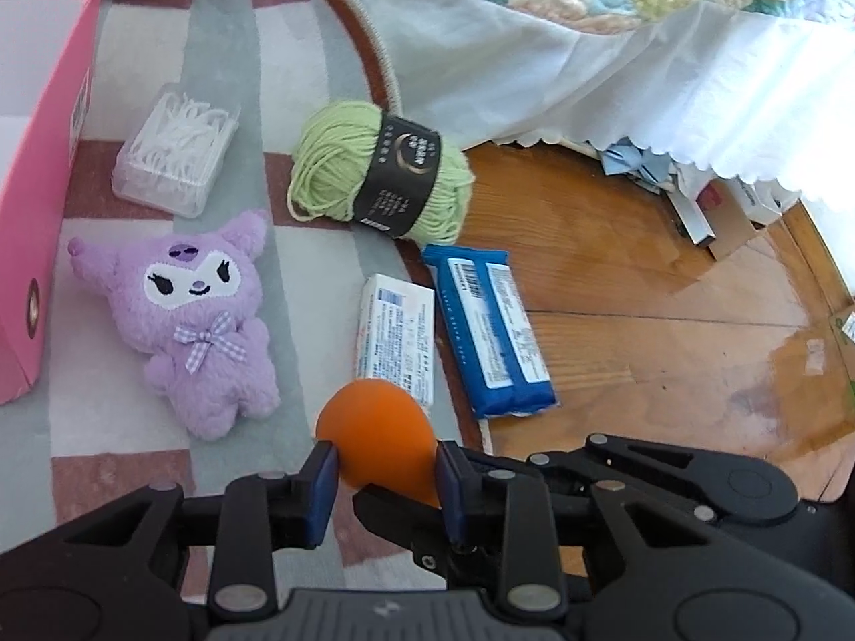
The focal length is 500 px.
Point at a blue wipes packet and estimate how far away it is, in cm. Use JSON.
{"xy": [496, 348], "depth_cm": 32.0}
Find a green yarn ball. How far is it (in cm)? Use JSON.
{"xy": [332, 155], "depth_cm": 27.9}
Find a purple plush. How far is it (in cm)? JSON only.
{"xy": [184, 297], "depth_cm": 21.4}
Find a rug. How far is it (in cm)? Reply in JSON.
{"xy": [36, 466], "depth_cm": 18.0}
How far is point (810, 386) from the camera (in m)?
0.780
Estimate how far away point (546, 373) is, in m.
0.334
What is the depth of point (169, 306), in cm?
21.0
